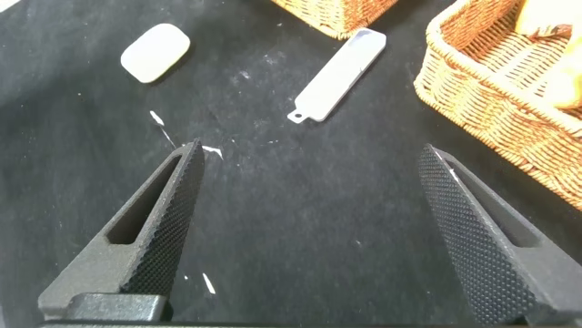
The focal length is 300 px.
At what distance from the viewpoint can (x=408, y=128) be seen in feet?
0.93

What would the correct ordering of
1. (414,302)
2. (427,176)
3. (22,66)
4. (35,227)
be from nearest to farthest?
(427,176)
(414,302)
(35,227)
(22,66)

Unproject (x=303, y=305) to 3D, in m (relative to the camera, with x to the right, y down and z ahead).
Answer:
(0.011, 0.111, 0.235)

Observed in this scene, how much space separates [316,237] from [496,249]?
19.0 centimetres

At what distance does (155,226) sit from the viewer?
0.08m

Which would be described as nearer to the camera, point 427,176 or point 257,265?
point 427,176

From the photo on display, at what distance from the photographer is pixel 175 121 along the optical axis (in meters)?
0.35

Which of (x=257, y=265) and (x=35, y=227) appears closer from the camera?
(x=257, y=265)

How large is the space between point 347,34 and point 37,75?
464mm

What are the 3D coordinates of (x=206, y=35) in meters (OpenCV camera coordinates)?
(-0.114, -0.180, 0.406)

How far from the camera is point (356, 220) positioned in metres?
0.26

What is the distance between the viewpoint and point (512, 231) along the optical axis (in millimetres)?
79

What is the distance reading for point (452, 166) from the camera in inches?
3.98

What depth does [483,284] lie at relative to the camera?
0.08 metres

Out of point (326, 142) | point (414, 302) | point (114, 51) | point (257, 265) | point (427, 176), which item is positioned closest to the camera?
point (427, 176)

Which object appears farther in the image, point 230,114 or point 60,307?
point 230,114

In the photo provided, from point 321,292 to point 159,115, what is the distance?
0.903ft

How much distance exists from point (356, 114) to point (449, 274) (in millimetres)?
165

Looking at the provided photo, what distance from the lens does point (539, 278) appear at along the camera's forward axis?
0.06 meters

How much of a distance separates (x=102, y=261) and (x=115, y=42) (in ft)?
1.57

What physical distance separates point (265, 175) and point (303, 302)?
4.75 inches

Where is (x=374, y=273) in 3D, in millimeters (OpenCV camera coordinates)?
(67, 85, 234)

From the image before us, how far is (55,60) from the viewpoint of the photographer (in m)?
0.45
